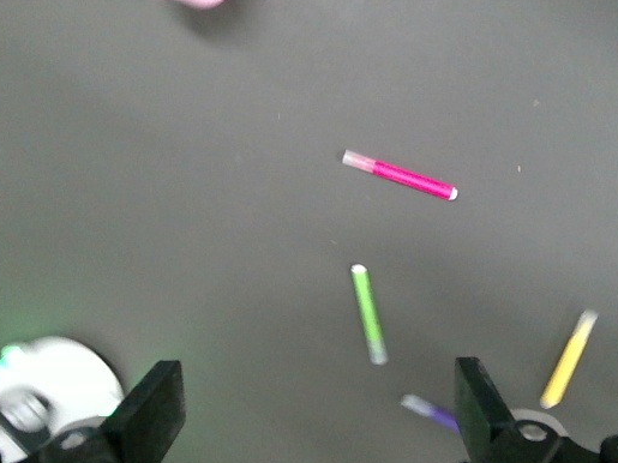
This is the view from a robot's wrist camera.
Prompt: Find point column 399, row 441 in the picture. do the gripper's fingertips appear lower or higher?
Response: higher

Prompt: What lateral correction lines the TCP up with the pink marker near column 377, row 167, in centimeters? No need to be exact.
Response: 4 to the right

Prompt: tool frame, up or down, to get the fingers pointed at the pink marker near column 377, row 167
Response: up

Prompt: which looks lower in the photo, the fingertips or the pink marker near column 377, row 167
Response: the fingertips

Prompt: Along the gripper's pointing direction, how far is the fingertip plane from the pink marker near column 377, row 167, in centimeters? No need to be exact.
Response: 37

